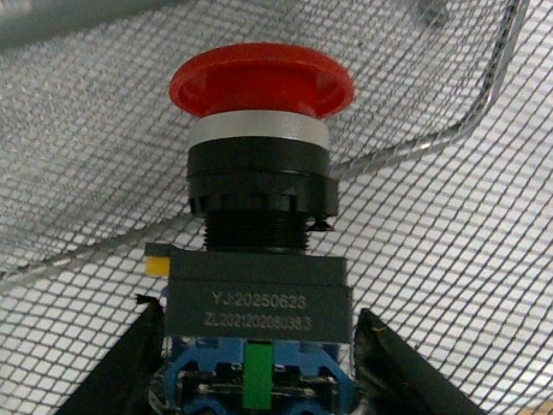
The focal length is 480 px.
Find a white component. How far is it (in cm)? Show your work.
Position in the image: (235, 124)
Edges: (191, 128), (327, 130)
Size in pixels = sqrt((327 - 191)**2 + (130 - 128)**2) = 136 px
Actual size ~ 2.5 cm
Depth = focal length * actual size / size in pixels = 480 * 2.5 / 136 = 8.8 cm
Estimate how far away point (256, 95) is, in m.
0.09
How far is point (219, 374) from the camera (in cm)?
8.4
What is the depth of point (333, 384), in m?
0.09
